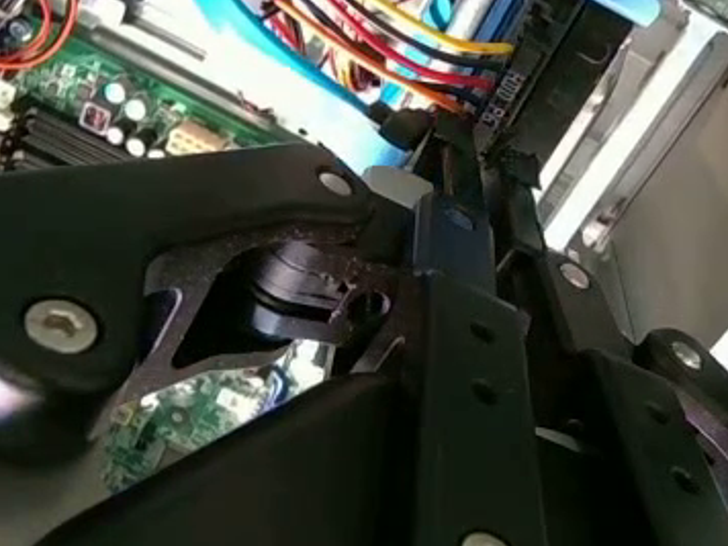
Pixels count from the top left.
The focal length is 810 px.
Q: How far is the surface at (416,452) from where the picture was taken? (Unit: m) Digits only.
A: 0.073
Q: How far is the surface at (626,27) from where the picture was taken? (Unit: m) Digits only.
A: 0.149
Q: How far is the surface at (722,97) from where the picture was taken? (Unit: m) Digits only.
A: 0.281
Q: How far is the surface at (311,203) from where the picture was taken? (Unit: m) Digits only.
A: 0.105
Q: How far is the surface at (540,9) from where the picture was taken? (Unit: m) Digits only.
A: 0.152
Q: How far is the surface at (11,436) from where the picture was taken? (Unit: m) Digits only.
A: 0.069
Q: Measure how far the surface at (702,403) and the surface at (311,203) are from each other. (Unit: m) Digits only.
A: 0.060
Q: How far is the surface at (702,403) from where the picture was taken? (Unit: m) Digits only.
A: 0.110
